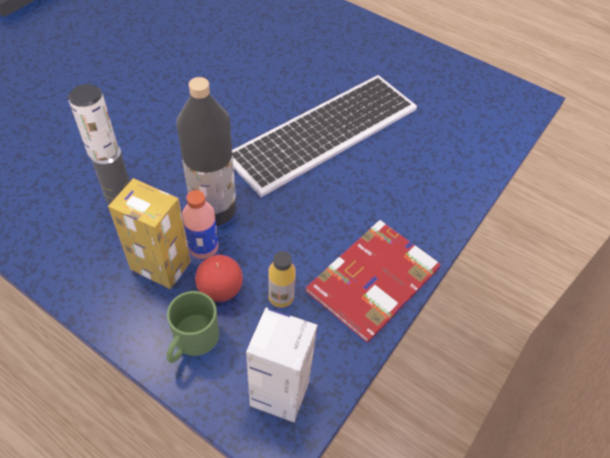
Measured in 3D, the distance from the box at x=151, y=232 to the bottle at x=200, y=226 is 111 millimeters.
Measured in 3D, the distance from the spot at x=513, y=369 to the keyboard at x=319, y=134 is 1150 millimeters.
Measured in 3D, the distance from the mug at x=191, y=319 to the spot at x=207, y=330 is 93 millimeters.
Measured in 3D, the distance from the spot at x=319, y=54 to the spot at x=336, y=312 is 714 millimeters.
Measured in 3D, the distance from the spot at x=238, y=77 to the spot at x=305, y=389 is 777 millimeters.
Seen from the camera, the keyboard at x=319, y=134 lies at a depth of 1271 millimeters.
The distance from the camera to the spot at x=238, y=77 comes out to 1392 millimeters.
